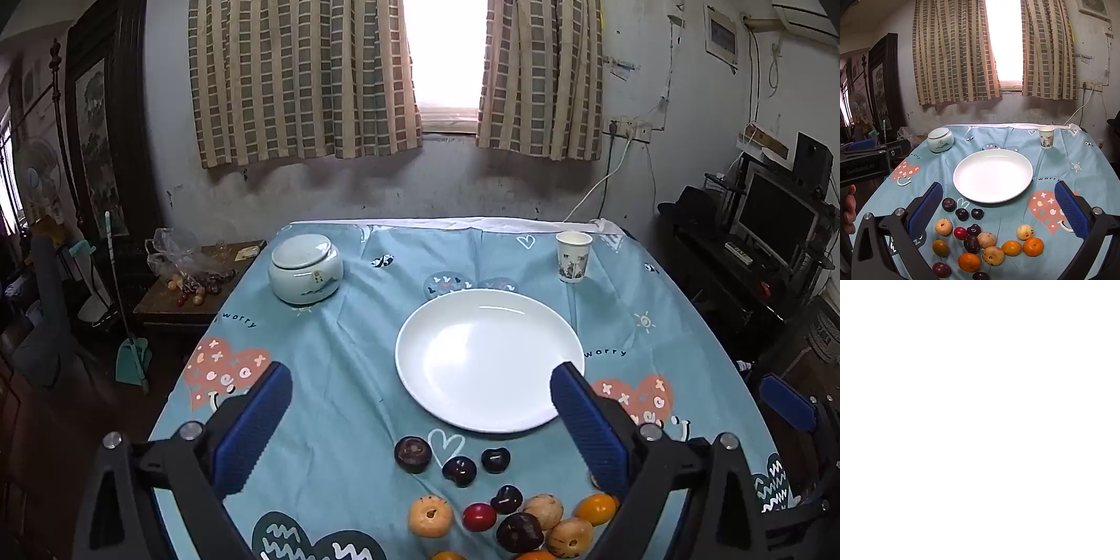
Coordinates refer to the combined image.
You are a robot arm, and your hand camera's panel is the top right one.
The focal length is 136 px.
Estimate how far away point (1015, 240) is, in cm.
25.2
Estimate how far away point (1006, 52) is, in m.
0.960
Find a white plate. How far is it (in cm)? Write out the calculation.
Pixel: (965, 187)
Opposite edges: (953, 181), (1033, 171)
Size in the image = √((1033 − 953)² + (181 − 171)²) = 81 px
True size ≈ 25.2 cm
Depth = focal length × true size ÷ size in the image = 136 × 25.2 ÷ 81 = 42.3 cm
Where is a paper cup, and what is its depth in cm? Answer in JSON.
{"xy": [1046, 138], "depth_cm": 53.4}
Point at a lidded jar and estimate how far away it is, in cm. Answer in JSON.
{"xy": [940, 140], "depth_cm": 57.1}
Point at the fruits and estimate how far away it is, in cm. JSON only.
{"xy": [981, 242], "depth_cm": 23.0}
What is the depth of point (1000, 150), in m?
0.530
